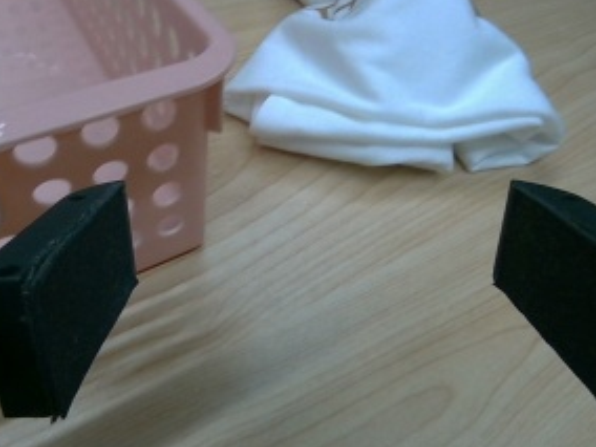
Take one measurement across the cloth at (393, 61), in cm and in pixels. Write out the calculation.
Physical size ~ 13.4 cm
Opposite edges: (248, 61), (527, 61)
Size in the image = 527 - 248 = 279 px
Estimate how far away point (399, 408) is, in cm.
14.0
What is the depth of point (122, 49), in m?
0.196
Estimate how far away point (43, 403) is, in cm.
6.9
